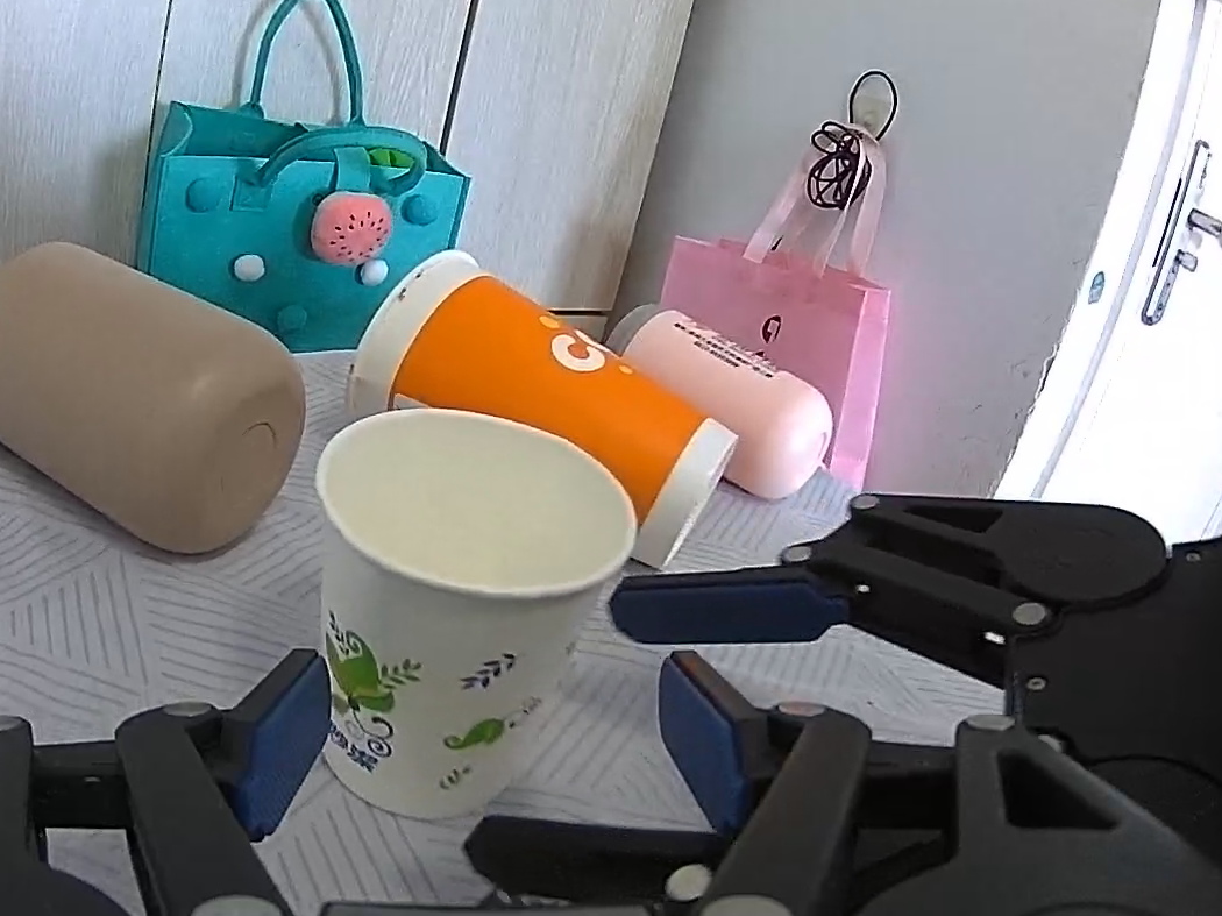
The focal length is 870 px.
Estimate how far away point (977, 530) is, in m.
0.19
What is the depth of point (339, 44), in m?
0.85
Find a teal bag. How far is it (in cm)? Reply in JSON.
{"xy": [239, 184], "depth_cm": 69.0}
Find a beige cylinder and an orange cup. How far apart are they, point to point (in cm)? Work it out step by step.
Beige cylinder: at (168, 411), depth ≈ 23.5 cm
Orange cup: at (452, 336), depth ≈ 32.1 cm
Gap across the image ≈ 8.4 cm
Depth gap = 32.1 − 23.5 = 8.6 cm
Distance = √(gap across the image² + depth gap²) = √(8.4² + 8.6²) = 12.0 cm
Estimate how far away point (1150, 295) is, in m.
0.73
